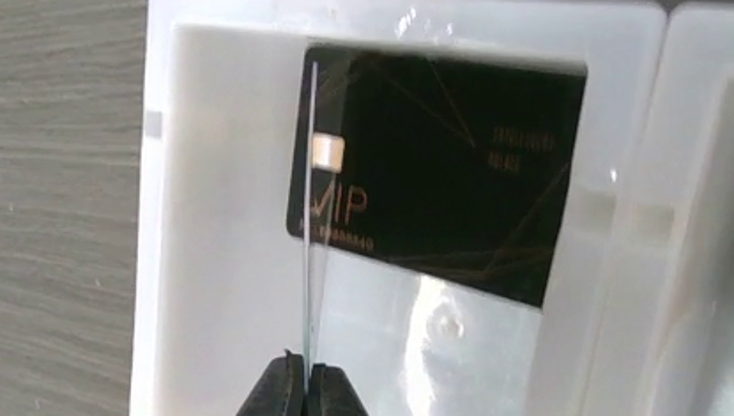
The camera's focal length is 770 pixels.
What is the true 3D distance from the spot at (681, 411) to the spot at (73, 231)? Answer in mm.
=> Estimated: 262 millimeters.
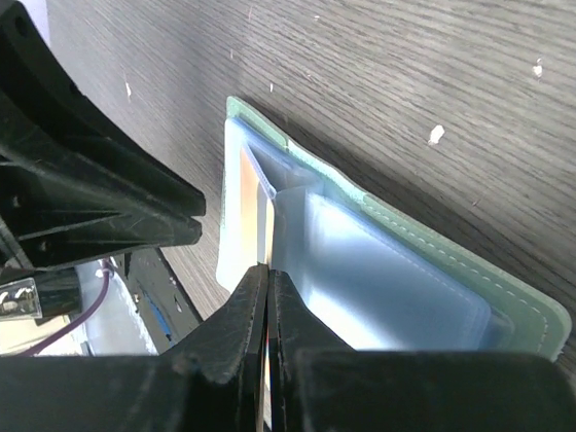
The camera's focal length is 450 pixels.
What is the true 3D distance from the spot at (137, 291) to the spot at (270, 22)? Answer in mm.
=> Estimated: 307 millimeters.
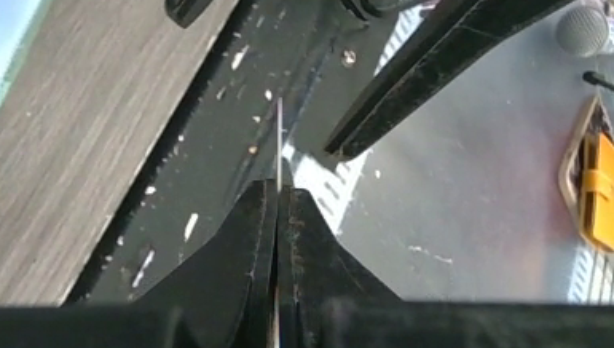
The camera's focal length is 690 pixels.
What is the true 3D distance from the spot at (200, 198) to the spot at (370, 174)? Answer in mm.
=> Estimated: 143 millimeters.
